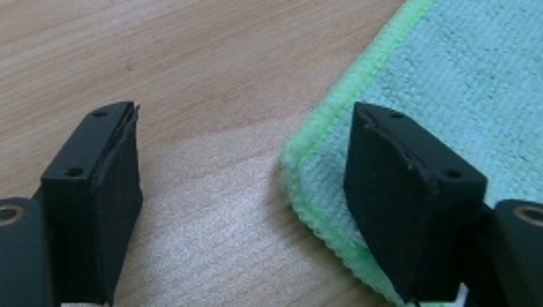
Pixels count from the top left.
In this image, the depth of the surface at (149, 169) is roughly 0.107 m.
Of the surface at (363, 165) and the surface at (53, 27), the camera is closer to the surface at (363, 165).
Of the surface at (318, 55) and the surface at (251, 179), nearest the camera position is the surface at (251, 179).
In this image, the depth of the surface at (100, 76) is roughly 0.117 m.
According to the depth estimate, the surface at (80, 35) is 0.122 m from the camera.
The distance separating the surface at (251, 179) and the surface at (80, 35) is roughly 0.066 m.
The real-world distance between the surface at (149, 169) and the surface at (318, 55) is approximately 0.059 m.
